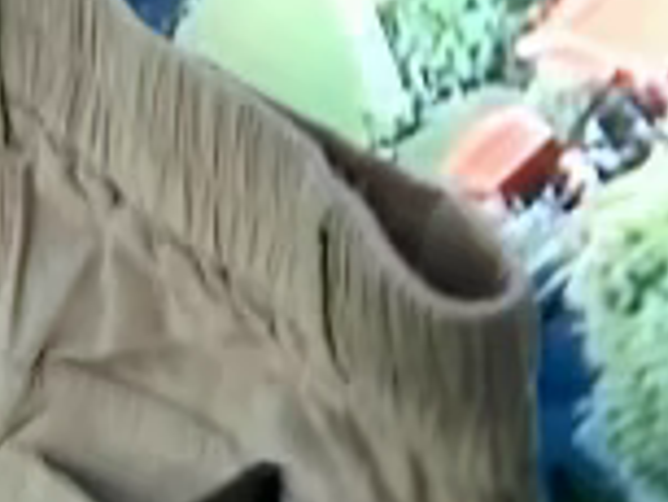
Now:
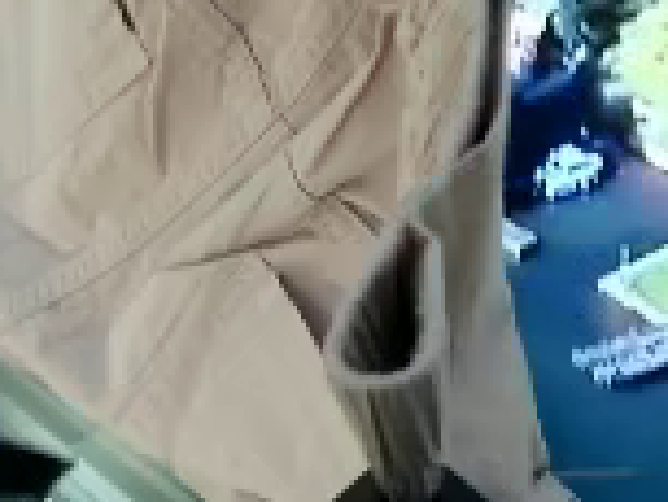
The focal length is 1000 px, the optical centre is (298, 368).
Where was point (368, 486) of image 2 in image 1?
on the gripper
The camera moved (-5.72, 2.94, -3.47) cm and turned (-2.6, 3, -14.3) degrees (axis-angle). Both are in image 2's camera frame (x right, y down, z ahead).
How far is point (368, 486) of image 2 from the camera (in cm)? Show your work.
Match in image 1: it moves with the camera, so can't triangulate
Estimated depth ~ 14.9 cm
